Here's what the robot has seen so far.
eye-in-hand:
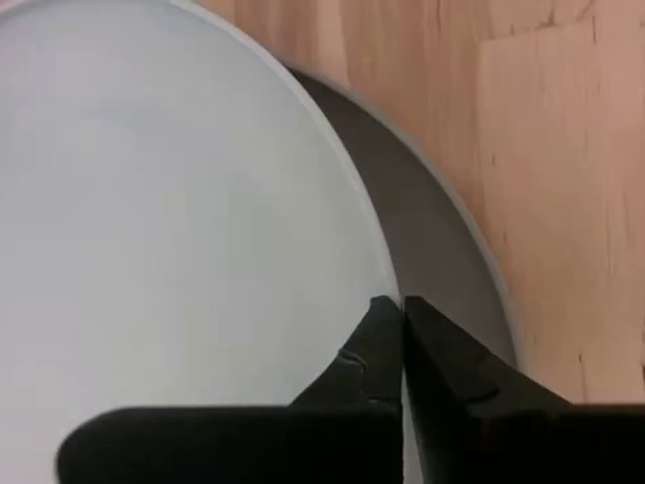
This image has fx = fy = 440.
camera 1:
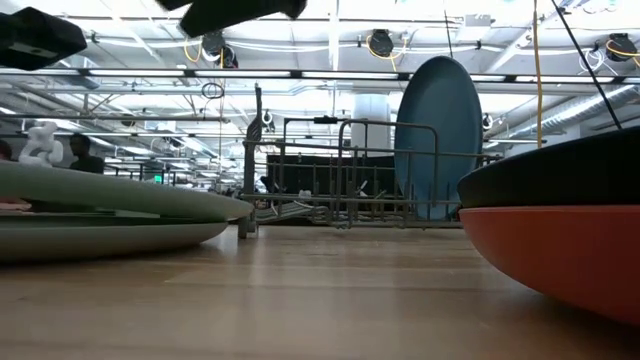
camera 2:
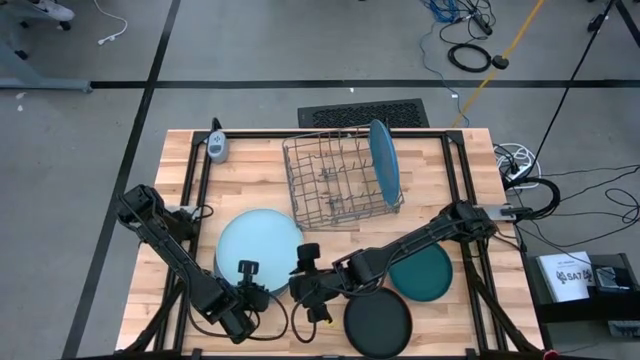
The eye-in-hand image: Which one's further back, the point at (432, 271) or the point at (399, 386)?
Between the point at (399, 386) and the point at (432, 271), the one that lies farther from the camera is the point at (432, 271).

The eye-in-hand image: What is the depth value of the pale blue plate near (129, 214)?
Judging by eye, the pale blue plate near (129, 214) is 155mm from the camera.

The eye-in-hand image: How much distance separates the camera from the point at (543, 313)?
The point at (543, 313) appears at a camera distance of 138mm.

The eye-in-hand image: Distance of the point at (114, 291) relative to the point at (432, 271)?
The distance separating the point at (432, 271) and the point at (114, 291) is roughly 112mm.

